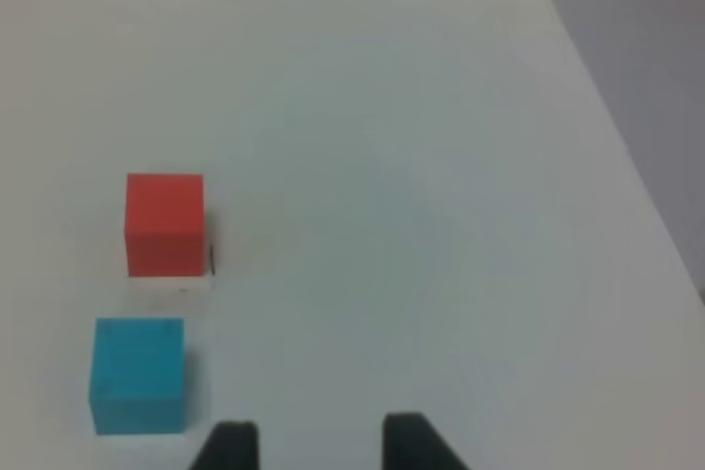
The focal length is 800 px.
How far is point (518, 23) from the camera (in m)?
0.623
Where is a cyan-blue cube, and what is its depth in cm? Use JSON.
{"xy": [136, 390], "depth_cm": 35.3}
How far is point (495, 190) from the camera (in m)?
0.506
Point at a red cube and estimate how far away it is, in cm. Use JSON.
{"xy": [166, 203], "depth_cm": 41.6}
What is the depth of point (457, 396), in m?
0.409
